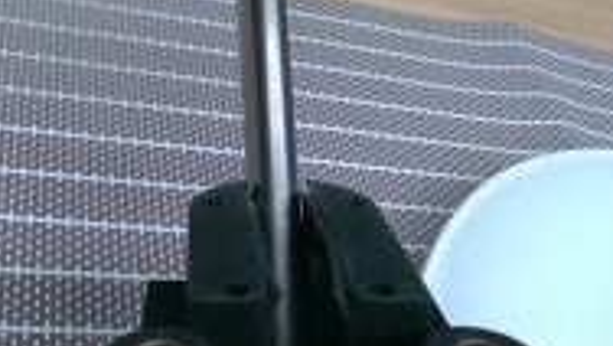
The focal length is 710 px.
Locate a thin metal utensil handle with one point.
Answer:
[265, 40]

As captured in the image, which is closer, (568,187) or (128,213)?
(128,213)

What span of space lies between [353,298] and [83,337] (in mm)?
71

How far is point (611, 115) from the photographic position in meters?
0.258

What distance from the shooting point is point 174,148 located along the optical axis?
0.553 feet

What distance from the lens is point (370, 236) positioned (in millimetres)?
91

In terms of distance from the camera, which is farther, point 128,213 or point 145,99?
point 145,99

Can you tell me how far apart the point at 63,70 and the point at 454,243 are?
10.1 cm

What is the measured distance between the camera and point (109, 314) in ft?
0.434

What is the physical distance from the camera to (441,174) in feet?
0.659

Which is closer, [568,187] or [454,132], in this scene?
[568,187]

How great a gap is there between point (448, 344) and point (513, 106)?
0.577 feet

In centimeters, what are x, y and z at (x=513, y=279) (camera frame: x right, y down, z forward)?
(4.6, 2.4, 16.7)

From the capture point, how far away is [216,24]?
0.681 feet

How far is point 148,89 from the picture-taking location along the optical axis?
0.585ft

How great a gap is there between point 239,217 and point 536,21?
22.3 cm

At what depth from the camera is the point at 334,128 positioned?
0.196m

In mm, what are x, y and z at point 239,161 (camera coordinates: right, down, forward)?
(-17, -3, 174)
